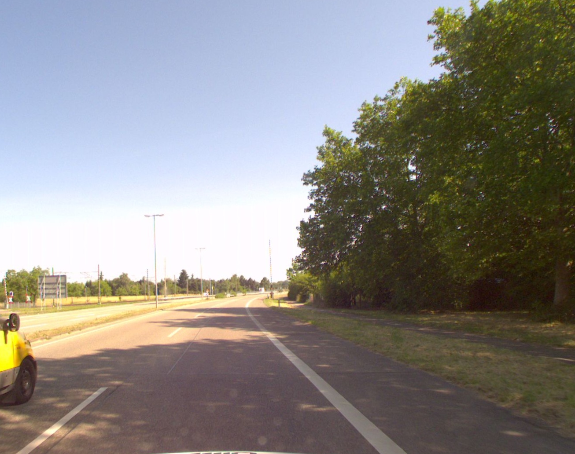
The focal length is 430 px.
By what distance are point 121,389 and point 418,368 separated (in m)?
5.53

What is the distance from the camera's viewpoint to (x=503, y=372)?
26.9ft

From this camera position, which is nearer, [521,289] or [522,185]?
[522,185]

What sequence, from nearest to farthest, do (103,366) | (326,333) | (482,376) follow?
1. (482,376)
2. (103,366)
3. (326,333)

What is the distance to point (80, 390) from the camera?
602cm

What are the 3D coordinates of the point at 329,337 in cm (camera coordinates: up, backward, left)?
(-361, -1405, -130)

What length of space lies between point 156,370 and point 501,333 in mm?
13772

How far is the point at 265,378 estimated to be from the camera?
721 cm

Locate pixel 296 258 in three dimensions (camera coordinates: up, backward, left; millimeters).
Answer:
(-2628, -36027, -514)

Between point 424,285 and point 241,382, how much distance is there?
26.1 m

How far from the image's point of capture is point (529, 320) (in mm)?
23789

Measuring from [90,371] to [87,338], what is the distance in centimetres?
678

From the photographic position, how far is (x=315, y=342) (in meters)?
12.8

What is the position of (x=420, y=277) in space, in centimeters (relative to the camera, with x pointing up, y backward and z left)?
(-365, -3129, -886)

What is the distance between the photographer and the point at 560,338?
14894 mm

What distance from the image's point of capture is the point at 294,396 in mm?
5972

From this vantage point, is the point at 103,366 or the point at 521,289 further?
the point at 521,289

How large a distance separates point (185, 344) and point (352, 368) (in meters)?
5.55

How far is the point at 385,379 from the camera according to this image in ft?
24.0

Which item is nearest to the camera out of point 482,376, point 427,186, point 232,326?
point 482,376

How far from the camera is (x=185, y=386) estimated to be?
254 inches

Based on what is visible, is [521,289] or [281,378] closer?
[281,378]

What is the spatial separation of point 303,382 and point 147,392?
2.55 metres
